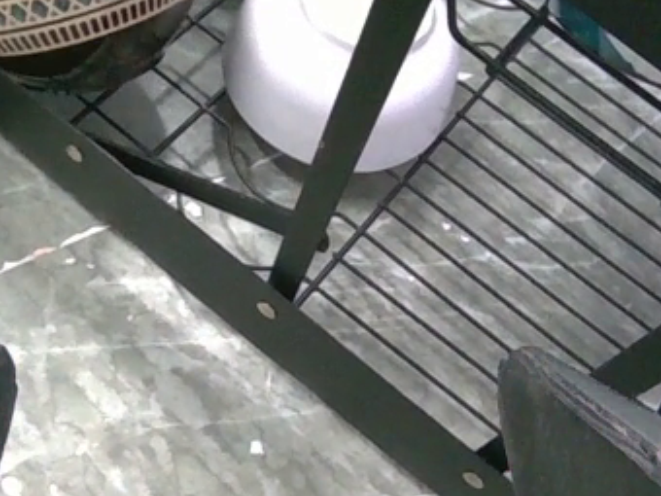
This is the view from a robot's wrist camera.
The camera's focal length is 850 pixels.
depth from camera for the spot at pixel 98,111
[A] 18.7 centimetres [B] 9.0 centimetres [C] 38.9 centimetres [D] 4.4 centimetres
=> C
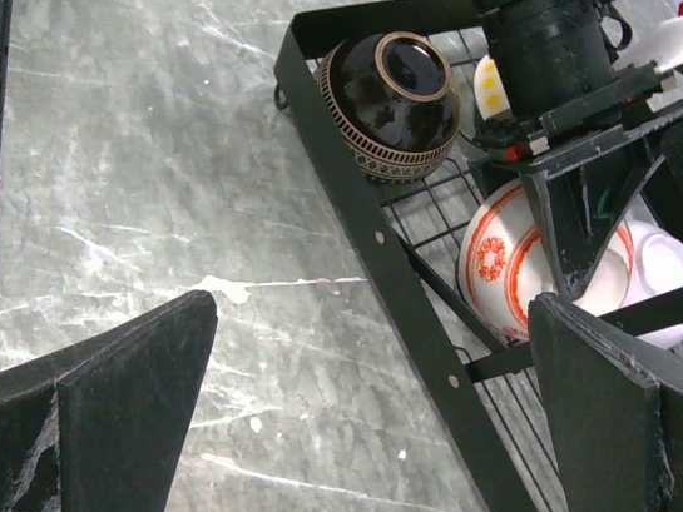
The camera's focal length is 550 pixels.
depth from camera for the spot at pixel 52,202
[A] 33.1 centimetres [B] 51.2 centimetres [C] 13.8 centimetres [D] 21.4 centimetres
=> A
